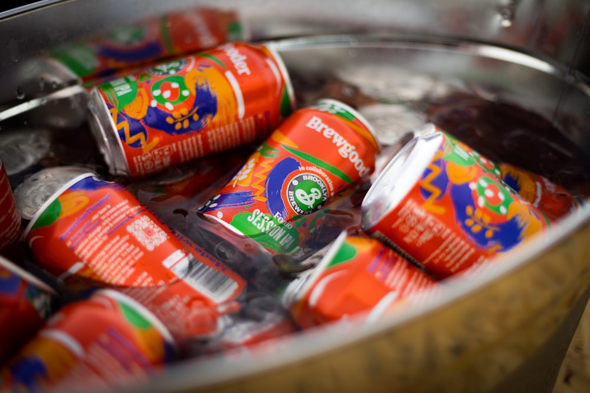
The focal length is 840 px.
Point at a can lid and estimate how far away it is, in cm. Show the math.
Pixel: (398, 178)
Edges: (361, 227), (436, 132)
Apparent size = √((436 − 361)² + (227 − 132)²) = 121 px
Physical size ≈ 6.1 cm
Depth = focal length × physical size / apparent size = 840 × 6.1 / 121 = 42.3 cm
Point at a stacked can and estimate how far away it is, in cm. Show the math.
Pixel: (123, 250)
Edges: (16, 190), (220, 305)
Apparent size = √((220 − 16)² + (305 − 190)²) = 234 px
Physical size ≈ 11.6 cm
Depth = focal length × physical size / apparent size = 840 × 11.6 / 234 = 41.6 cm
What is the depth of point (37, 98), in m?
0.54
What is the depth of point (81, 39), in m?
0.53
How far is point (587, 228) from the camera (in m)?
0.36
